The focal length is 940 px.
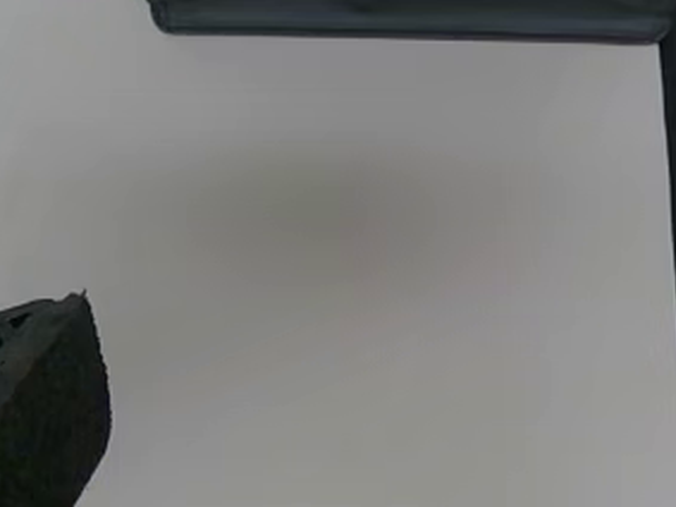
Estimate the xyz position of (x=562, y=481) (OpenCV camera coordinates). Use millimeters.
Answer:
(102, 104, 417)

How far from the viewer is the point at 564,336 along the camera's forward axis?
1.466ft

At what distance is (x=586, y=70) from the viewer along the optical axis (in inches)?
20.17

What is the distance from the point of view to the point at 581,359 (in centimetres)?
44.0

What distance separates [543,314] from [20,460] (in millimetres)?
378

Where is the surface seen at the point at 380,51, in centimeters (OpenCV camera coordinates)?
(2.5, -11.4, 53.4)

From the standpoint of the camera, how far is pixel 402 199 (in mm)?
491

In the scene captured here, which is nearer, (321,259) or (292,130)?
(321,259)

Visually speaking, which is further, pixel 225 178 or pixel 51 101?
pixel 51 101

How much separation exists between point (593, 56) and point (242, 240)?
0.719 ft

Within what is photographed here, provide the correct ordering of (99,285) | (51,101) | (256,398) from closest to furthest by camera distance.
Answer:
(256,398) → (99,285) → (51,101)

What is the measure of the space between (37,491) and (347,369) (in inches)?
13.97

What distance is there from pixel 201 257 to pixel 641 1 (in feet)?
0.89

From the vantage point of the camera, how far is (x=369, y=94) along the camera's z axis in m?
0.52

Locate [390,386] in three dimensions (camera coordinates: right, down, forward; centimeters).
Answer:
(2.6, 6.3, 44.8)

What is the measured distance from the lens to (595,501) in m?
0.41

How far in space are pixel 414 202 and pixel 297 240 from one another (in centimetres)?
6.3

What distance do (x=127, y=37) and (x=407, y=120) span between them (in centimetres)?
17.0

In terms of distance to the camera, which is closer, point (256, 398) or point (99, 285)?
point (256, 398)

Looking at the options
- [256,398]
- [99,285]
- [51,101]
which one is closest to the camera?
[256,398]

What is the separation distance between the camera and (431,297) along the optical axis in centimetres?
46.5

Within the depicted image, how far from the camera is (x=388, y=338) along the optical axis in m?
0.46

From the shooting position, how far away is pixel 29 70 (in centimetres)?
55.6
